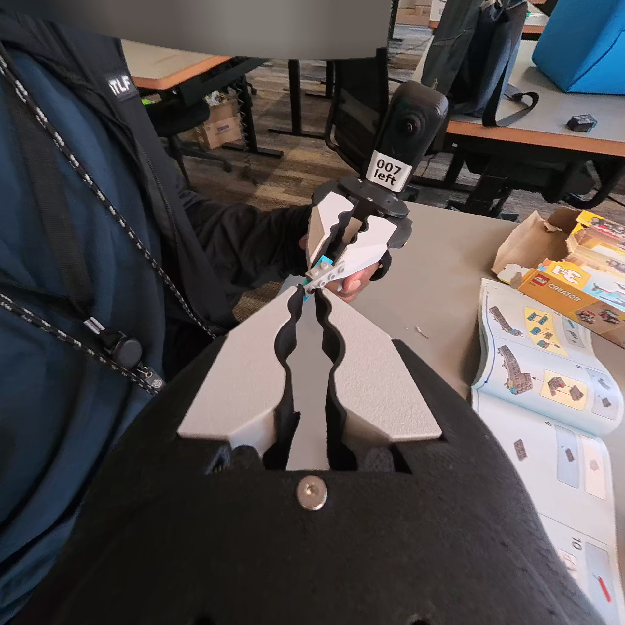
- For this image, is the camera closer to the spot at [327, 74] or not, when compared with the spot at [430, 334]? Reply YES or NO.
- NO
- Estimate depth: the spot at [452, 175]. (Unit: metres)
- 1.84 metres
- Say whether the spot at [181, 79] is located less than 0.6 metres from the camera that shot this. Reply YES or NO.
- NO
- How long would a straight line from the spot at [493, 65] to the spot at [359, 119] be? (Unit: metres)
- 0.77 metres
